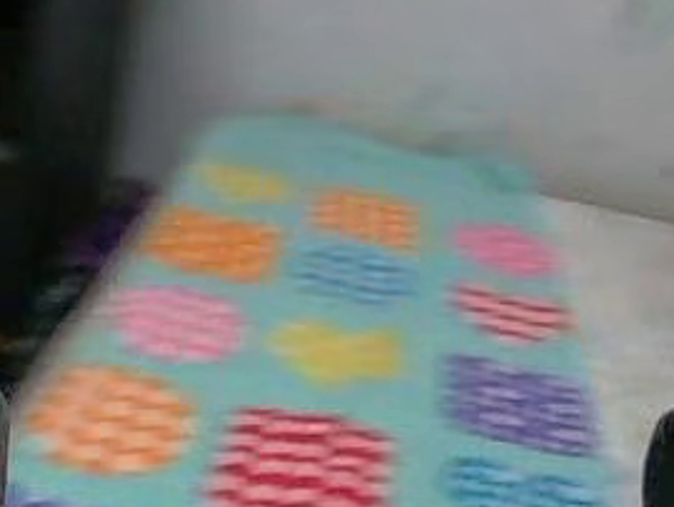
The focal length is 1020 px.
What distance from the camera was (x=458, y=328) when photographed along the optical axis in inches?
39.28

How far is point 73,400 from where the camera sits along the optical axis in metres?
0.755

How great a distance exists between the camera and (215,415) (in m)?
0.779

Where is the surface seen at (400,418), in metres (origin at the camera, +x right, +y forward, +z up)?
(0.053, 0.833, -0.136)

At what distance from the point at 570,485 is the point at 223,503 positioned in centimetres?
28.8

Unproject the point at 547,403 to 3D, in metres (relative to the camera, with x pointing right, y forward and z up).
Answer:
(0.188, 0.909, -0.134)

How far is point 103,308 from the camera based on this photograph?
2.895ft

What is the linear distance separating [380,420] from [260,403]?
3.90 inches

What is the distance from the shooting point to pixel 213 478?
0.709 meters

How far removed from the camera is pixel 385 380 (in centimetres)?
88.1

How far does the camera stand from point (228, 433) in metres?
0.762

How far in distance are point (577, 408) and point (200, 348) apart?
33.9 cm

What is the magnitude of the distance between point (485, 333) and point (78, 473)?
46.1 cm

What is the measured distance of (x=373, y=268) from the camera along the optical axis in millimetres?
1070

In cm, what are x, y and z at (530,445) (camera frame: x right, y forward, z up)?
(16.0, 83.9, -15.9)

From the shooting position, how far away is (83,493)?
663 millimetres
